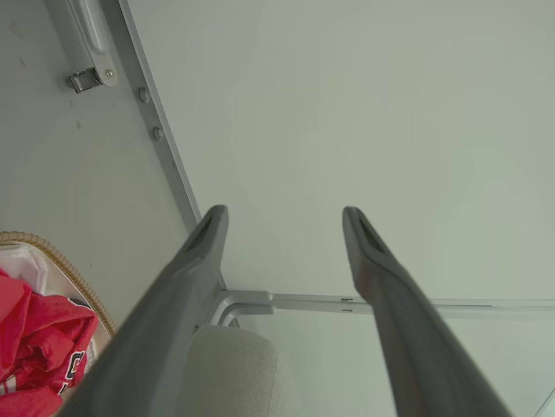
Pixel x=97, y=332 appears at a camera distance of 0.418 m.
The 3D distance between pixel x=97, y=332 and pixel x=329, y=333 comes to 0.801 m.
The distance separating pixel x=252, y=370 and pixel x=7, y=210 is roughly 0.541 m.
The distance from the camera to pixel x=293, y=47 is 0.533 m.
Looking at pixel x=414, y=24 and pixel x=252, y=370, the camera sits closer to pixel x=414, y=24.
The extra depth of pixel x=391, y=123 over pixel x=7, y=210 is 0.158 m.
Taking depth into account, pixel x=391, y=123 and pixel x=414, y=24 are 0.175 m apart.
